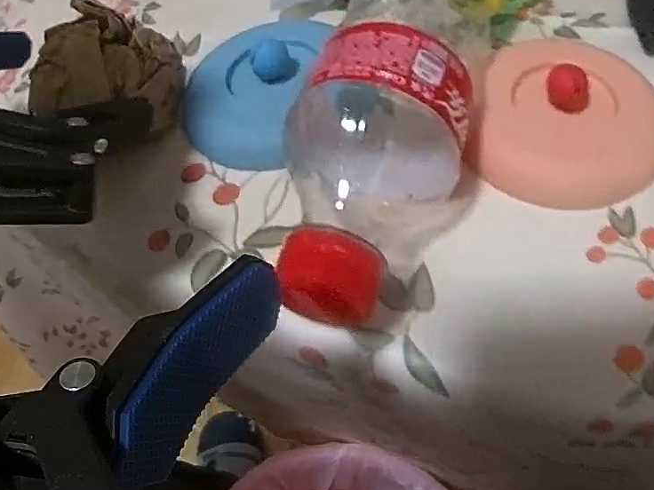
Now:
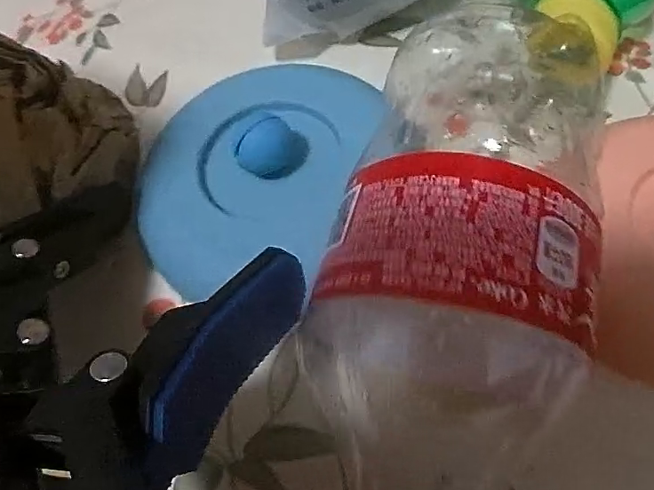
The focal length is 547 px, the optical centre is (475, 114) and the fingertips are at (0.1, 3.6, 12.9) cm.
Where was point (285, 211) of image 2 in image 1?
[283, 100]
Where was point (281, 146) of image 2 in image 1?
[281, 61]
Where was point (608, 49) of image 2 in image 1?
out of view
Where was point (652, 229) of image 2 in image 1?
[530, 105]
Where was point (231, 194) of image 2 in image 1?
[248, 93]
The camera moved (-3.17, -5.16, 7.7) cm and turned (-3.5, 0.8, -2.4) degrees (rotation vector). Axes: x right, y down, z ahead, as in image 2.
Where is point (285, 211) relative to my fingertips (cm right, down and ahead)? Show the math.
In image 1: (283, 100)
Lens distortion: small
Without the rotation = (283, 100) rotated by (3.5, -0.8, 2.4) degrees = (275, 58)
Disparity in y = 58 - 211 = -153 px
Pixels from centre = 58 - 114 = -56 px
Depth = (focal length × move down - pixels from centre × move ahead) / disparity = (547 × (-5.16) - (-56) × 7.7) / (-153) = (-2822.52 - (-431.2)) / (-153) = -2391.32 / (-153) = 15.6 cm
Right of the camera ≈ -5.7 cm
Down from the camera ≈ 2.9 cm
From the fingertips = (right, down, depth) - fingertips = (-5.7, 2.9, 15.6) - (0.1, 3.6, 12.9) = (-5.8, -0.7, 2.7) cm
Between the fingers? no
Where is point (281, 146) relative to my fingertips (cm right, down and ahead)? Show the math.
In image 1: (281, 61)
Lens distortion: small
Without the rotation = (281, 61) rotated by (3.5, -0.8, 2.4) degrees = (274, 18)
Disparity in y = 18 - 146 = -128 px
Pixels from centre = 18 - 114 = -96 px
Depth = (focal length × move down - pixels from centre × move ahead) / disparity = (547 × (-5.16) - (-96) × 7.7) / (-128) = (-2822.52 - (-739.2)) / (-128) = -2083.32 / (-128) = 16.3 cm
Right of the camera ≈ -6.0 cm
Down from the camera ≈ 1.0 cm
From the fingertips = (right, down, depth) - fingertips = (-6.0, 1.0, 16.3) - (0.1, 3.6, 12.9) = (-6.1, -2.6, 3.4) cm
Between the fingers? no
